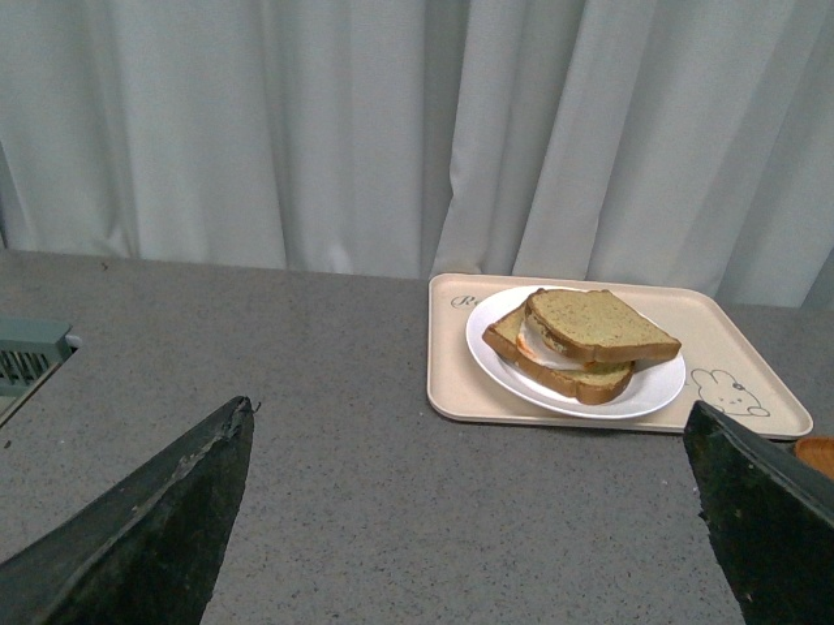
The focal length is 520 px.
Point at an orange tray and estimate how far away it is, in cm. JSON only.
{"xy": [727, 374], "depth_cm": 57.2}
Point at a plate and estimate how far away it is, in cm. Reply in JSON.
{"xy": [656, 384], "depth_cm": 50.1}
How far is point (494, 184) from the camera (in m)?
0.615
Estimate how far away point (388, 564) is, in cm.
36.2
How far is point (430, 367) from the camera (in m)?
0.531
